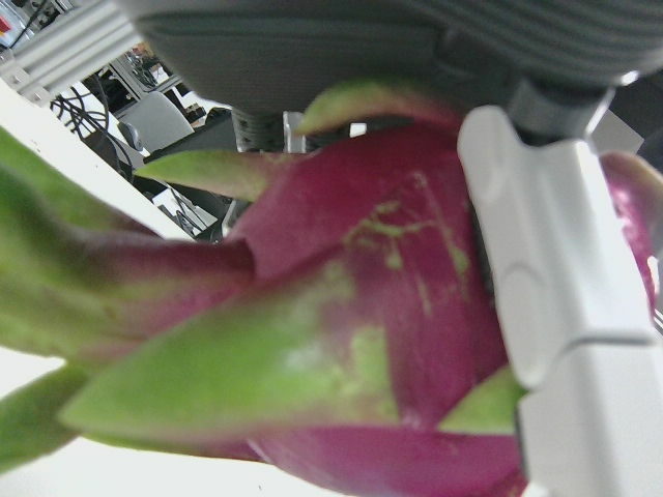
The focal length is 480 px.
Operator: What is the distance between the camera and the point at [28, 320]?
Robot: 8.8 centimeters.
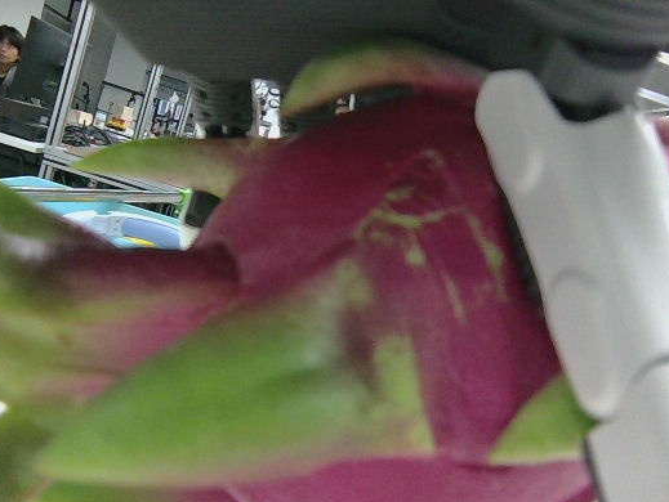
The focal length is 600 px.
Operator: What is the distance between the camera and the point at [575, 470]?
Robot: 9.4 centimeters.
